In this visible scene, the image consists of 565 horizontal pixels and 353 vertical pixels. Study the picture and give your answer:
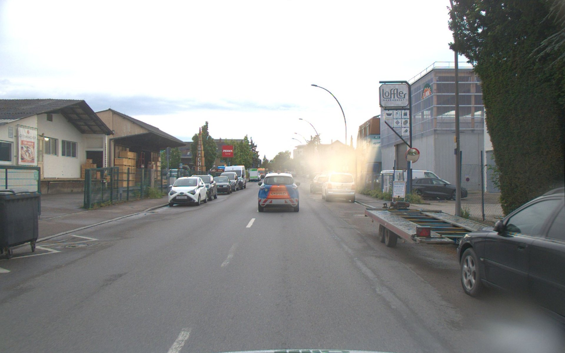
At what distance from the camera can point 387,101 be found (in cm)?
2602

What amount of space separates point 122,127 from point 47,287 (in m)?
42.1

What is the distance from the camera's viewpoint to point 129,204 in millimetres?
23870

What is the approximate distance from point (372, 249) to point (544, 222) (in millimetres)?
5295

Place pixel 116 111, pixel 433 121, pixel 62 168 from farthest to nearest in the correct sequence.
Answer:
1. pixel 433 121
2. pixel 116 111
3. pixel 62 168

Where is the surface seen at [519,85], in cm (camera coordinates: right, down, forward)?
(564, -203, 1153)

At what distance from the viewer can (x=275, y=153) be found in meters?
18.9

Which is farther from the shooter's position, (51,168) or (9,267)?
(51,168)

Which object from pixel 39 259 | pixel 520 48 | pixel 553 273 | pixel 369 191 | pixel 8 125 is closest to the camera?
pixel 553 273

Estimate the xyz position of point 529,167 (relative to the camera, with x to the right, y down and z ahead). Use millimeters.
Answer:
(6038, -154, 11855)

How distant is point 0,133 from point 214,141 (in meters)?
46.0

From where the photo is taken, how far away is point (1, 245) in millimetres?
9190

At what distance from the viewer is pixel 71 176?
1562 inches

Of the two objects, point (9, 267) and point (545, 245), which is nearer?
point (545, 245)

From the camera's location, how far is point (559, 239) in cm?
446

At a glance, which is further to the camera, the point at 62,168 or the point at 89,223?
the point at 62,168

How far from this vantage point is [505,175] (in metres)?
13.3

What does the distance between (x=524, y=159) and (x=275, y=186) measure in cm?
945

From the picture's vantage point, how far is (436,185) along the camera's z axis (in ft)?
103

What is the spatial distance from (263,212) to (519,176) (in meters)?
9.73

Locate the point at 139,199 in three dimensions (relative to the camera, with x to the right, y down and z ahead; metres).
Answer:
(-8.47, 1.44, 27.30)

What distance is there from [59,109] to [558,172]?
1221 inches

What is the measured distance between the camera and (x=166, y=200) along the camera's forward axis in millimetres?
28175
